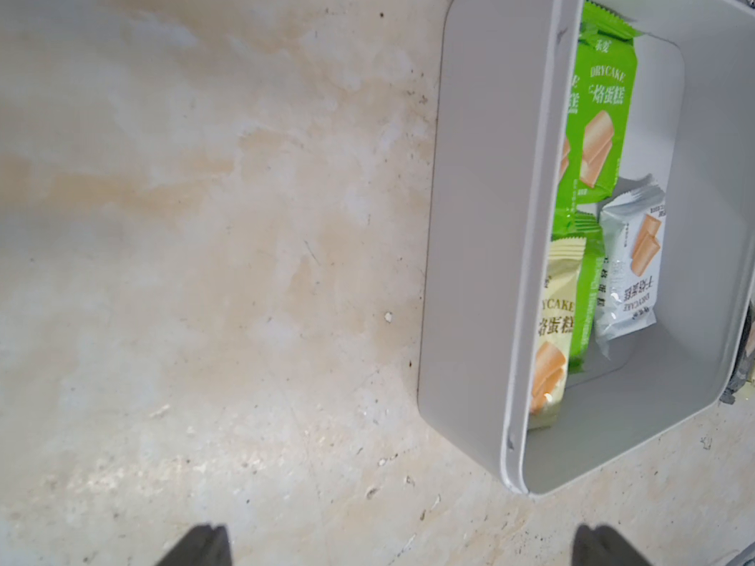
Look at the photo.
Q1. What vertical correction in the tool frame aligns the tool tip with the shallow white plastic storage box @ <717, 82>?
A1. Estimate: 5.2 cm up.

Q2. What vertical correction in the tool frame aligns the tool tip with the green cookie packet @ <607, 64>?
A2. Estimate: 6.5 cm up.

Q3. how far left-right is the white packet @ <636, 213> relative to the hand
A3. About 13.3 cm right.

Q4. How much lateral travel brings the tool tip in line with the shallow white plastic storage box @ <717, 82>?
A4. Maybe 17.5 cm right.

